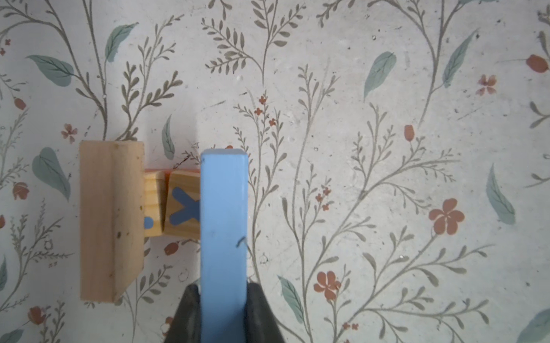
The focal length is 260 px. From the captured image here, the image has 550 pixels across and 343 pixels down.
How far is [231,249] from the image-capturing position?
8.0 centimetres

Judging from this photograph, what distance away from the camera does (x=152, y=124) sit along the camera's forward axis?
5.61 inches

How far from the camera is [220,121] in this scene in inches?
5.75

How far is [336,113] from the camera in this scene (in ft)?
0.498

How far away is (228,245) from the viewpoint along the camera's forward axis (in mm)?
80

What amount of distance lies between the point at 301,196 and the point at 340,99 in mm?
57

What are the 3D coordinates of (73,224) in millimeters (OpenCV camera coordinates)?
(-128, 32, 144)

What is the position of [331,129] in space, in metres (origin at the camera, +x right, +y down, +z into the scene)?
(0.031, -0.023, 0.152)

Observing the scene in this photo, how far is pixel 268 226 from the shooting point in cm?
15.5

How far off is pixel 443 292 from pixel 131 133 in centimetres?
19.9

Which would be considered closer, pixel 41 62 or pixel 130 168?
pixel 130 168

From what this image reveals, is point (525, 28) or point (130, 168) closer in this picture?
point (130, 168)

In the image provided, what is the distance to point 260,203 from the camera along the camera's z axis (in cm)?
15.3

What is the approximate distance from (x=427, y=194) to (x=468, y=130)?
3.8 cm

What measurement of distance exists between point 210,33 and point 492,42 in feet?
0.497

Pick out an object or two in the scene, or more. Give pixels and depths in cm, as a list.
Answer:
- blue block (223, 220): 7.8 cm
- tan block (110, 222): 8.9 cm

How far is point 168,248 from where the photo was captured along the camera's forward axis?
0.496 feet

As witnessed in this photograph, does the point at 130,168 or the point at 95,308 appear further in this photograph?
the point at 95,308
